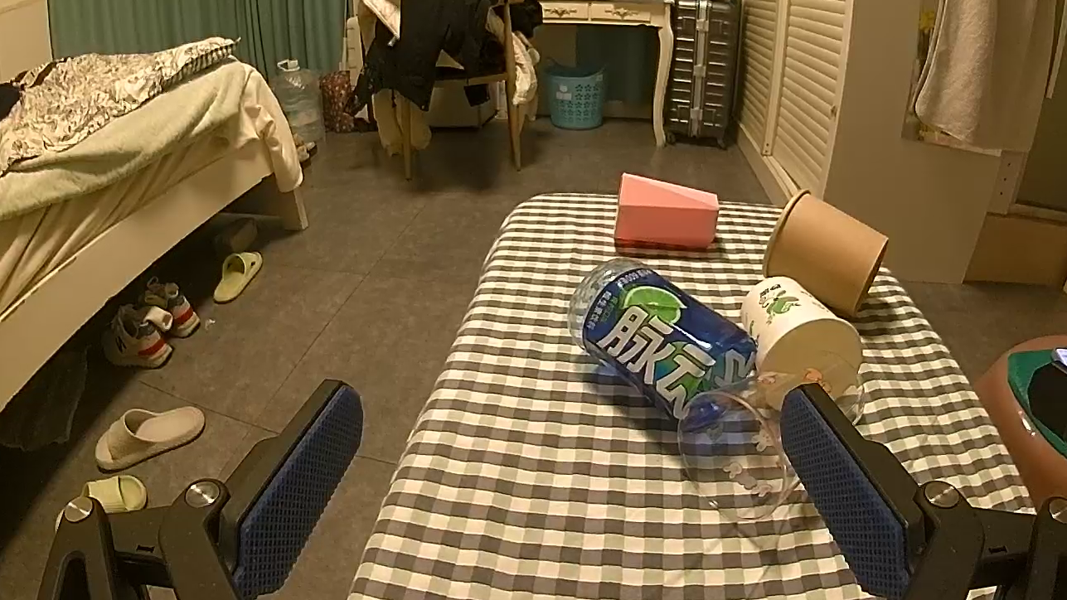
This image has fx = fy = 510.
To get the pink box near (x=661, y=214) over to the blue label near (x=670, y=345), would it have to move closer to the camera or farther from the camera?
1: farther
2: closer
2
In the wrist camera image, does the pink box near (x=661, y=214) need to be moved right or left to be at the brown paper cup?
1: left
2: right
2
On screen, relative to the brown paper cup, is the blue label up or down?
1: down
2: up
1
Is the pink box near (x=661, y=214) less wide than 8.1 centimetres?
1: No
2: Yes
2
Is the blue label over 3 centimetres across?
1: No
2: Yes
2
